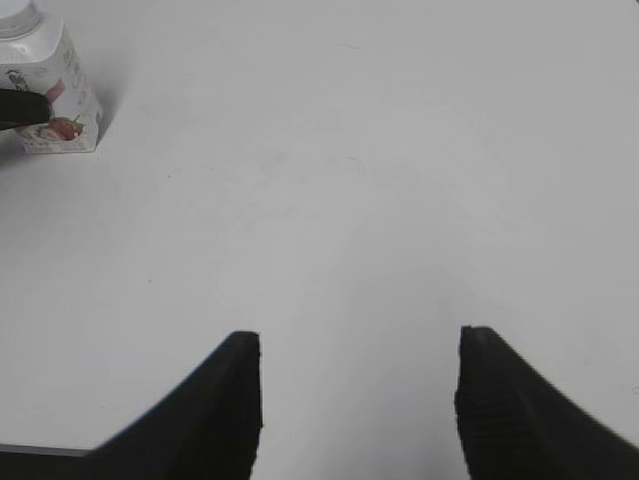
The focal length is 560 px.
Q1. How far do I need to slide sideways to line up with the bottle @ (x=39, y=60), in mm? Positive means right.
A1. -208

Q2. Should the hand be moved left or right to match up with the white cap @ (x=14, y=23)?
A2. left

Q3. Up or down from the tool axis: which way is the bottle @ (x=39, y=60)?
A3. up

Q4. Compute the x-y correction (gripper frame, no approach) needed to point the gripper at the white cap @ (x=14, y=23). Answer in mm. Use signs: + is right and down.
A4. (-217, -58)

